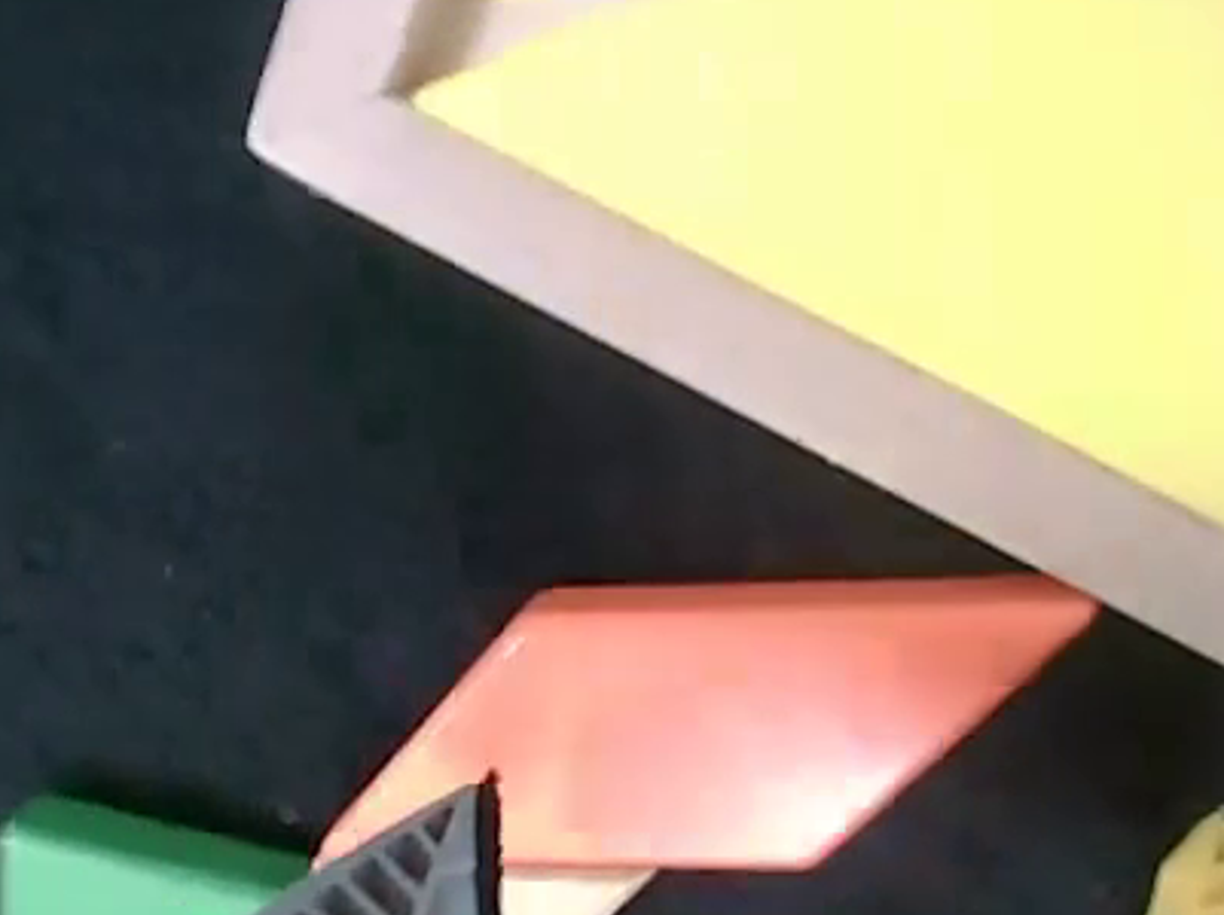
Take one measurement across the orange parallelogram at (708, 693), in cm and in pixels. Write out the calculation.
True span ≈ 2.7 cm
Opposite edges: (706, 587), (712, 867)
Apparent span = √((712 - 706)² + (867 - 587)²) = 280 px
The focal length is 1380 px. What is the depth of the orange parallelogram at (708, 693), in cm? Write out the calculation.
Depth = focal length · true span / apparent span = 1380 · 2.7 / 280 = 13.3 cm
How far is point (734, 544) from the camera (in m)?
0.121
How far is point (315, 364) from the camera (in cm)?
12.6
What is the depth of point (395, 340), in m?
0.123
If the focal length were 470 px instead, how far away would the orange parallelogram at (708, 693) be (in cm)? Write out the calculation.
Depth = focal length · true span / apparent span = 470 · 2.7 / 280 = 4.5 cm
